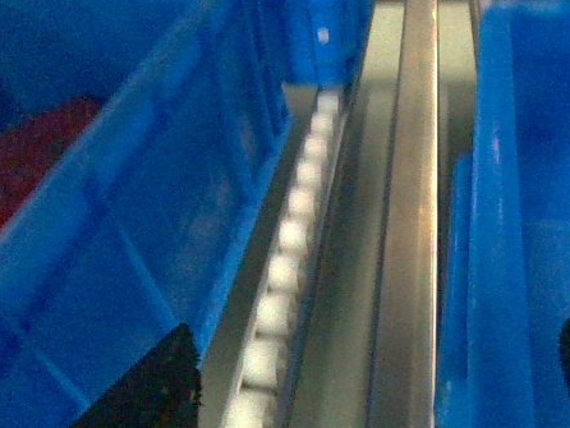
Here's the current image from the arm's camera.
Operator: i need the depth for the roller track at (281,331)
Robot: Approximately 34.4 centimeters.
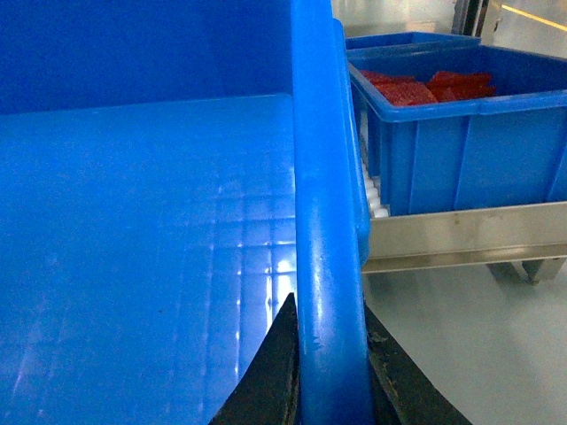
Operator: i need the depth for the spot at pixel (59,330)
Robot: Approximately 24.5 centimeters.
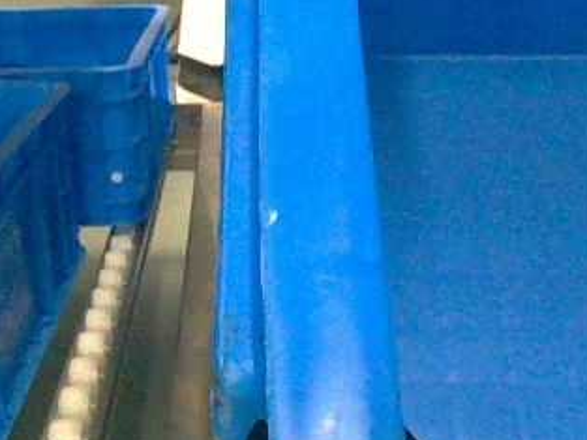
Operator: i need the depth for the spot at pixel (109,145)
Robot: Approximately 72.5 centimeters.
